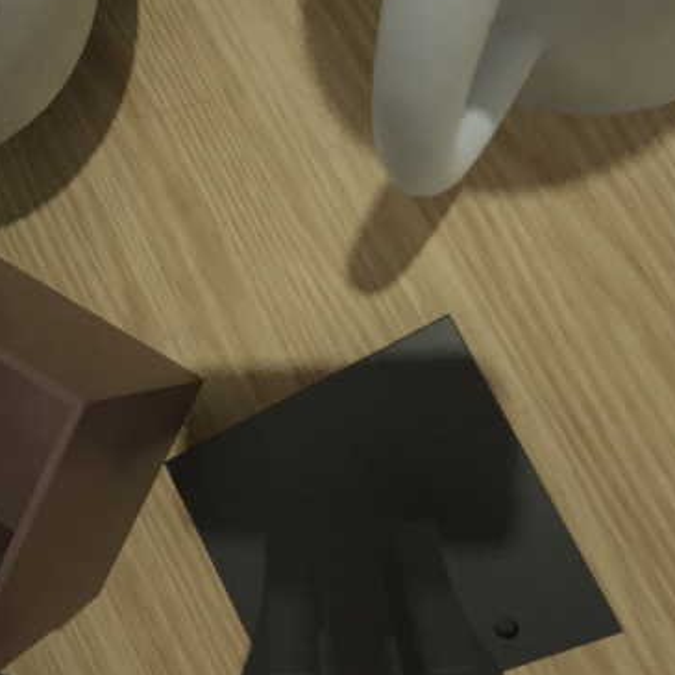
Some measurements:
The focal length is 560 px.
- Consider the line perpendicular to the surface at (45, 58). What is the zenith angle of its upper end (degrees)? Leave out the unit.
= 76
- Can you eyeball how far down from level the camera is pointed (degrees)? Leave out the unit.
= 80
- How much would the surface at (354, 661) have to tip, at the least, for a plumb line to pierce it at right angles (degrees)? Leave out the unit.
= 0
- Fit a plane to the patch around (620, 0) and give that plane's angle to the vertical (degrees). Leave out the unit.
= 0
